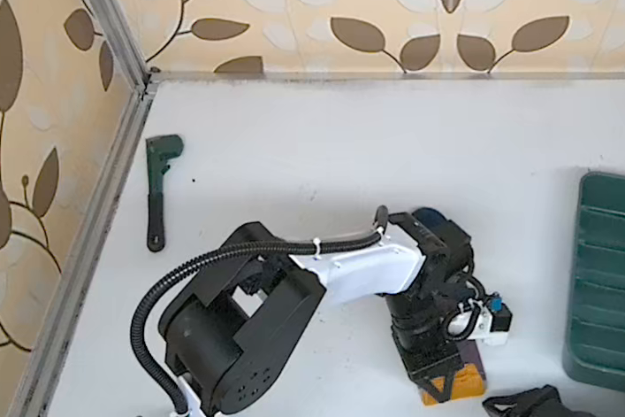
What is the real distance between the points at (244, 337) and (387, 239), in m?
0.19
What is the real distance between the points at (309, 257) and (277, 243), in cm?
3.0
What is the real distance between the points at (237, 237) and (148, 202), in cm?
57.5
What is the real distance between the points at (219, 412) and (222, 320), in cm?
6.8
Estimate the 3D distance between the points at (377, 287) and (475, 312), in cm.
21.0
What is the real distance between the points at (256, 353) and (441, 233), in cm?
33.9
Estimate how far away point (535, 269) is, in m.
0.96
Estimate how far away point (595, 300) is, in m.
0.89
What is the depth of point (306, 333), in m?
0.53
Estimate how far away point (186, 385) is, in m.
0.54
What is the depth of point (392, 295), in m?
0.67
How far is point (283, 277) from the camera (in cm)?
54.3
